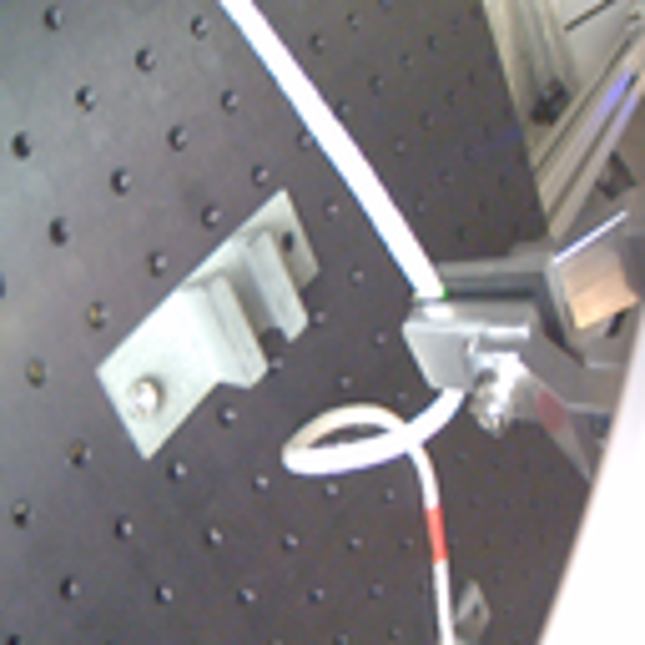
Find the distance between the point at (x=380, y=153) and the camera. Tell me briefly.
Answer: The scene depth at the point at (x=380, y=153) is 23.8 cm.
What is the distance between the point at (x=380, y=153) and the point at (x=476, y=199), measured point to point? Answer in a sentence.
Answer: The point at (x=476, y=199) lies at a distance from the point at (x=380, y=153) of about 7.2 cm.
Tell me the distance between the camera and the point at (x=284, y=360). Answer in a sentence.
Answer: The distance between the lens and the point at (x=284, y=360) is 20.8 cm.
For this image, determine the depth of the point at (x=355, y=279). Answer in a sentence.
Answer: The estimated depth of the point at (x=355, y=279) from the camera is 23.3 cm.
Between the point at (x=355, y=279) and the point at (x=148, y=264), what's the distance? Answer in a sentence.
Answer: Going straight from the point at (x=355, y=279) to the point at (x=148, y=264) covers 9.3 cm.
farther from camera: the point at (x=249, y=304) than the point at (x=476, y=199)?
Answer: no
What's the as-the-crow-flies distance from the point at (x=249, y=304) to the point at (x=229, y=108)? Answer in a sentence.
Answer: The straight-line distance between the point at (x=249, y=304) and the point at (x=229, y=108) is 6.0 cm.
